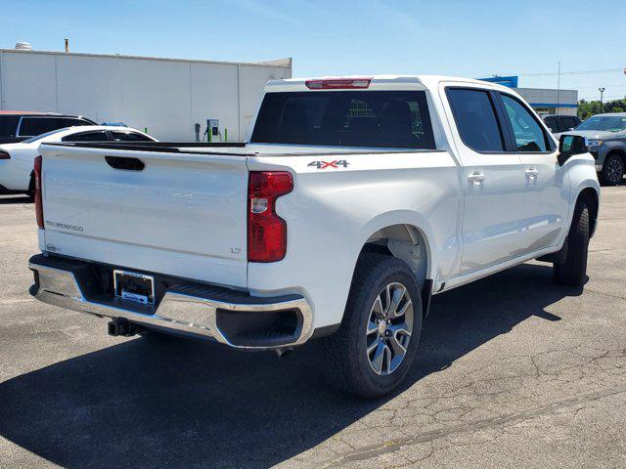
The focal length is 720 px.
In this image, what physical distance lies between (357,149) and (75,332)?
260cm

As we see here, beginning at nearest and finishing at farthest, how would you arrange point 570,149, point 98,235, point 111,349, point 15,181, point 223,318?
point 223,318 → point 98,235 → point 111,349 → point 570,149 → point 15,181

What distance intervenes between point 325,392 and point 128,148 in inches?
74.2

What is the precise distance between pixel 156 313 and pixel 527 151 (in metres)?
3.61

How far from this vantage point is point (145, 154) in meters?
3.79

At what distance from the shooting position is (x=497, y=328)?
581 cm

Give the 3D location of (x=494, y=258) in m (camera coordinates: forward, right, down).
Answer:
(5.50, 1.39, 0.18)

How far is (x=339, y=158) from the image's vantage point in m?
3.86

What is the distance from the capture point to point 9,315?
6.03 meters

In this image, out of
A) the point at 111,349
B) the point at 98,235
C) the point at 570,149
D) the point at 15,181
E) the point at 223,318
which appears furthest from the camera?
the point at 15,181

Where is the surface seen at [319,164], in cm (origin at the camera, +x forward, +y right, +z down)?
(369, 3, -36)

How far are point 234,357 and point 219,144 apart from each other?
76.7 inches

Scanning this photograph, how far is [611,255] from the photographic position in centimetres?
900

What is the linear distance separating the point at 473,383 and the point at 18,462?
2690 millimetres

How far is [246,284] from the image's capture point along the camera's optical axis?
11.5 feet

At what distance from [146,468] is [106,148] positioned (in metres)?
1.87

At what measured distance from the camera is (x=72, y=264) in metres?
4.23

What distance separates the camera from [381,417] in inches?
160

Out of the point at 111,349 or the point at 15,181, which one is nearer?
the point at 111,349

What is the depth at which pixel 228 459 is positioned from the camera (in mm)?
3521

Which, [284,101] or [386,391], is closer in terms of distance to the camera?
[386,391]

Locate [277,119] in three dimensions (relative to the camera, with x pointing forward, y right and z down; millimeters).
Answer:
(5910, -293, -944)
